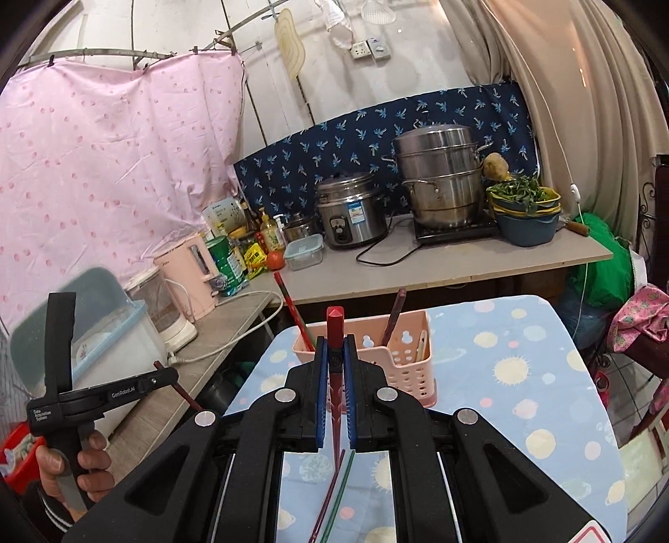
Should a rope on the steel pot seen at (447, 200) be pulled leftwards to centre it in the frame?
yes

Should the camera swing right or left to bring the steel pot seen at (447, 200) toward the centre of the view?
right

